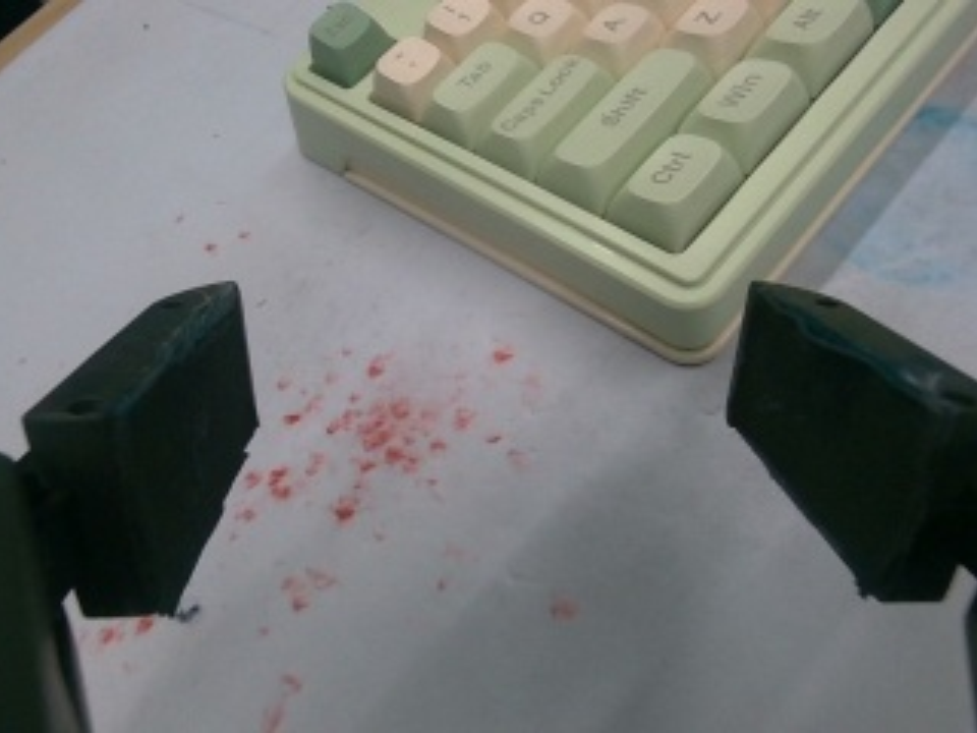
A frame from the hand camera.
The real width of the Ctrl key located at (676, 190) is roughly 1 in.
